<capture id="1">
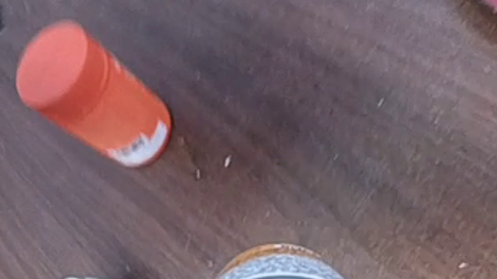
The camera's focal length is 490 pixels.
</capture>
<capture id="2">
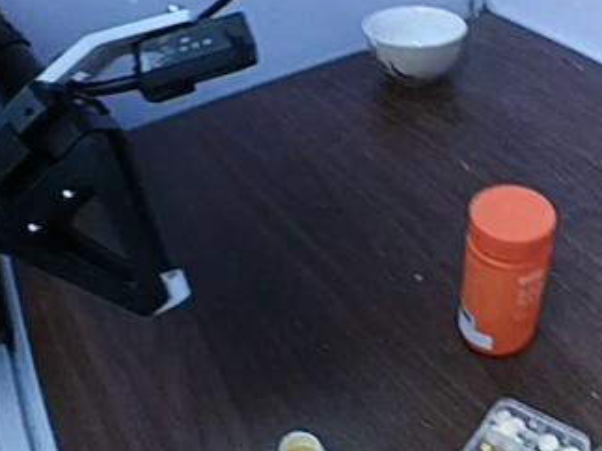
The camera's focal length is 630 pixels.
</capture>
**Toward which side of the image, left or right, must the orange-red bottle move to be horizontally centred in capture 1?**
right

